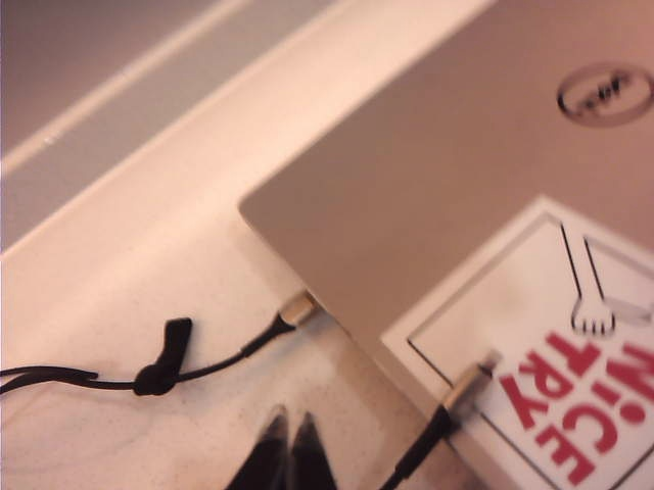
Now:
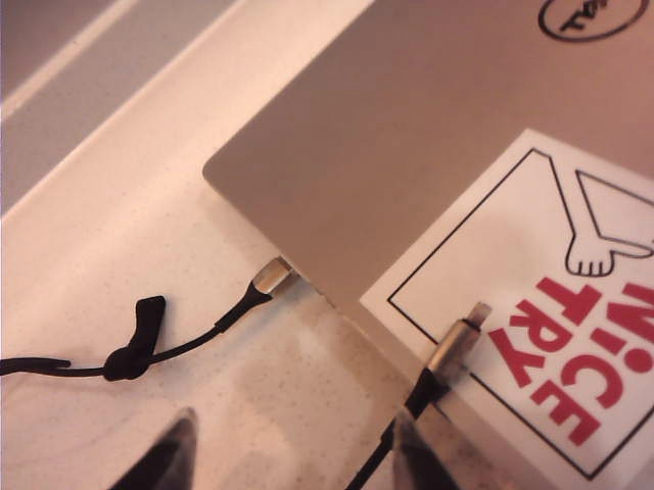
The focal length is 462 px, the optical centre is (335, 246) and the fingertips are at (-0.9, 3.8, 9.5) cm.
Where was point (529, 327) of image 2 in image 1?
[536, 375]
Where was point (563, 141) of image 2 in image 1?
[573, 208]
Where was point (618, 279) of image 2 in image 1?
[618, 338]
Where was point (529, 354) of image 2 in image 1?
[535, 400]
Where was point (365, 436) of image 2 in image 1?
[377, 465]
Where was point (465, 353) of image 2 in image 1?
[477, 395]
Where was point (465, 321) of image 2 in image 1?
[479, 367]
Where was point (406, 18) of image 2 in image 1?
[436, 86]
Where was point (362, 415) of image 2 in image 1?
[375, 446]
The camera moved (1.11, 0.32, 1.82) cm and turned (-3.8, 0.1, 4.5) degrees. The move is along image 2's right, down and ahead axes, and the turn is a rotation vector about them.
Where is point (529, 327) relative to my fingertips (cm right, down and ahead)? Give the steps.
Same point in image 1: (536, 375)
Lens distortion: small, but the shift is too small to rely on once the turn is undone
Depth by eye ≈ 13.9 cm
Right of the camera = (x − centre x) × depth ÷ focal length = (529 − 335) × 13.9 ÷ 462 = 5.8 cm
Down from the camera = (y − centre y) × depth ÷ focal length = (327 − 246) × 13.9 ÷ 462 = 2.4 cm
From the fingertips = (right, down, depth) − fingertips = (5.8, 2.4, 13.9) − (-0.9, 3.8, 9.5) = (6.7, -1.4, 4.4) cm
Between the fingers? no
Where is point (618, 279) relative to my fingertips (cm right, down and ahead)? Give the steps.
Same point in image 1: (618, 338)
Lens distortion: small
With the camera's turn undone = (618, 338) rotated by (3.8, -0.1, -4.5) degrees = (619, 284)
Disparity in y = 284 − 279 = 5 px, too small to triangulate
Depth by eye ≈ 13.5 cm
Right of the camera = (x − centre x) × depth ÷ focal length = (618 − 335) × 13.5 ÷ 462 = 8.3 cm
Down from the camera = (y − centre y) × depth ÷ focal length = (279 − 246) × 13.5 ÷ 462 = 1.0 cm
From the fingertips = (right, down, depth) − fingertips = (8.3, 1.0, 13.5) − (-0.9, 3.8, 9.5) = (9.2, -2.8, 4.0) cm
Between the fingers? no
